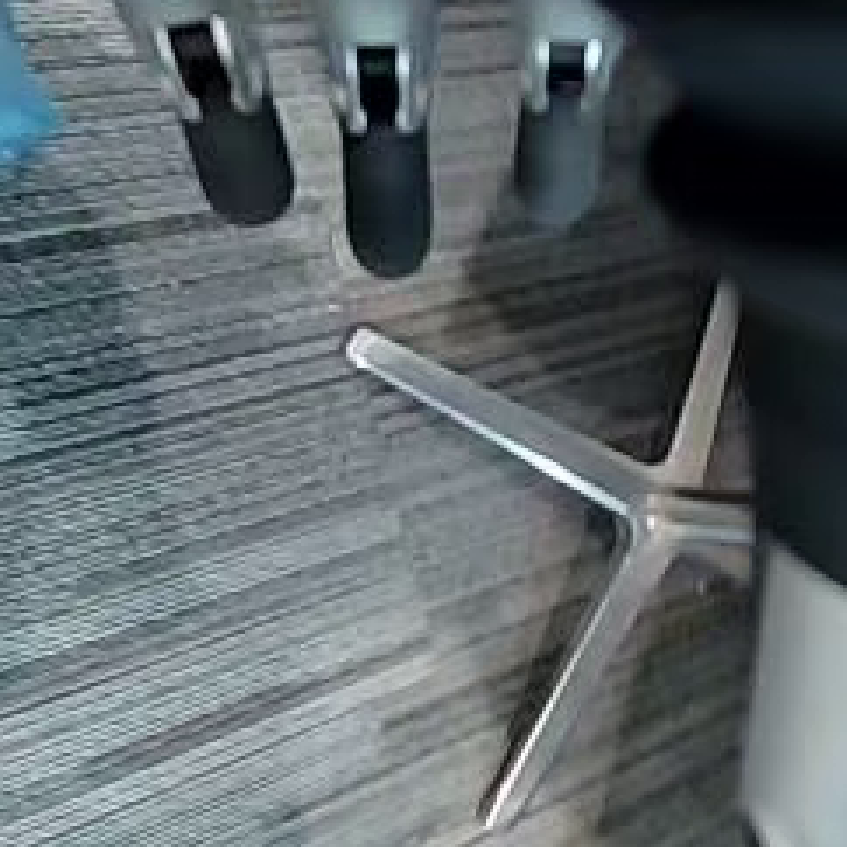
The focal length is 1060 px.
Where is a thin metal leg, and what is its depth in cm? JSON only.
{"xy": [645, 561], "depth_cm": 69.6}
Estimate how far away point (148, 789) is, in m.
0.614
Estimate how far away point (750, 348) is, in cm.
6.6
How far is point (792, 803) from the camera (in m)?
0.078
